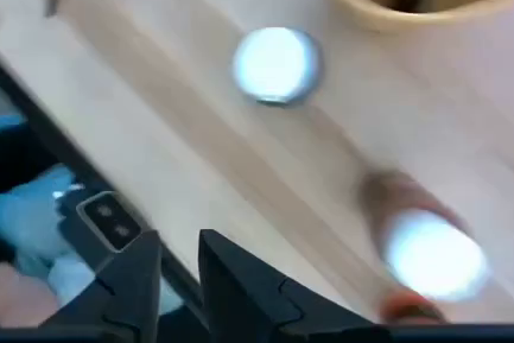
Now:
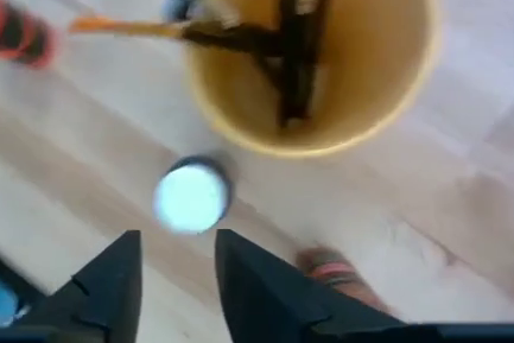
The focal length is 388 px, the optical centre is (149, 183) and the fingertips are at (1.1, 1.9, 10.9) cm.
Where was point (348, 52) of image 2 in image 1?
out of view
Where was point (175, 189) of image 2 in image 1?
[260, 43]
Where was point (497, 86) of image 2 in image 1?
out of view
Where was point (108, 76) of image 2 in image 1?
out of view
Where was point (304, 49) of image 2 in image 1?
out of view
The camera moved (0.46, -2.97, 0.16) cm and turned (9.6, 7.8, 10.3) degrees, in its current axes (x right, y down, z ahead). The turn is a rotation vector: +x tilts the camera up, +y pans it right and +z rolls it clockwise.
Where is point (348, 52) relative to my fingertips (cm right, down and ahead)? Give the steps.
Same point in image 1: out of view, so can't triangulate
Depth by eye ≈ 18.4 cm
Right of the camera = (x - centre x) × depth / focal length = (348 - 149) × 18.4 / 388 = 9.4 cm
Down from the camera = (y - centre y) × depth / focal length = (52 - 183) × 18.4 / 388 = -6.2 cm
Offset = (right, down, depth) - fingertips = (9.4, -6.2, 18.4) - (1.1, 1.9, 10.9) = (8.3, -8.1, 7.5) cm
If I closed now, would that point be between the fingertips? no
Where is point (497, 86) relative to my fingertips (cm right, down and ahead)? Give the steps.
Same point in image 1: out of view, so can't triangulate
Depth by eye ≈ 20.5 cm
Right of the camera ≈ 18.7 cm
Down from the camera ≈ -5.2 cm
Offset = (right, down, depth) - fingertips = (18.7, -5.2, 20.5) - (1.1, 1.9, 10.9) = (17.6, -7.1, 9.6) cm
If I closed now, would that point be between the fingertips? no
